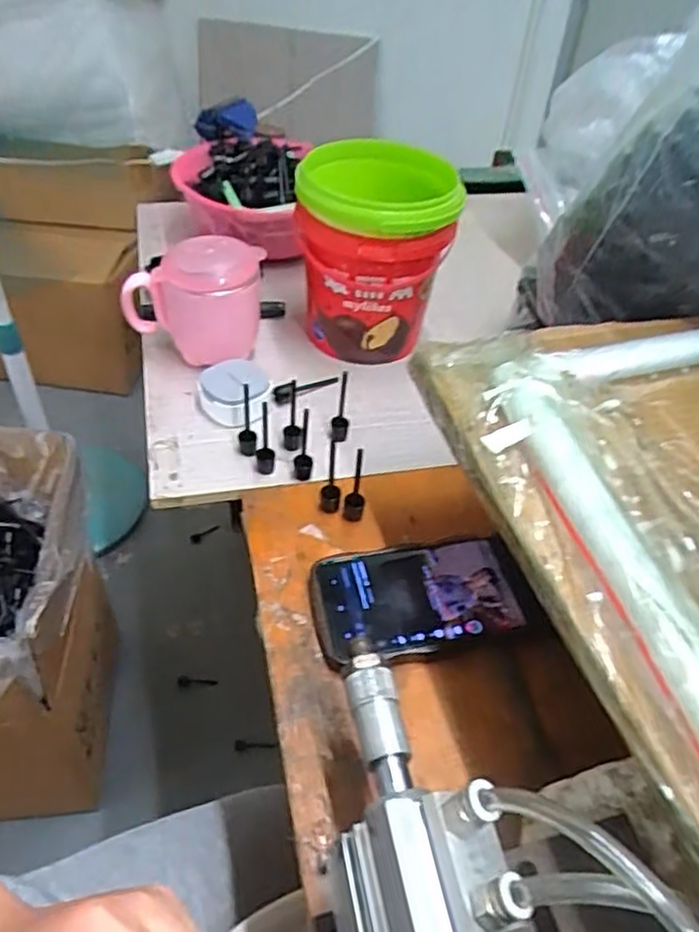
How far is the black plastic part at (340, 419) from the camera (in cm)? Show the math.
Edge pixels: (342, 372), (342, 442)
Actual span ≈ 5.4 cm
Span in pixels = 442 - 372 = 70 px
Focal length ≈ 680 px
Distance = focal length * actual span / span in pixels = 680 * 5.4 / 70 = 52.5 cm
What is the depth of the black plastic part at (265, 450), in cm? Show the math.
Edge pixels: (265, 401), (265, 475)
Actual span ≈ 5.4 cm
Span in pixels = 475 - 401 = 74 px
Distance = focal length * actual span / span in pixels = 680 * 5.4 / 74 = 49.6 cm
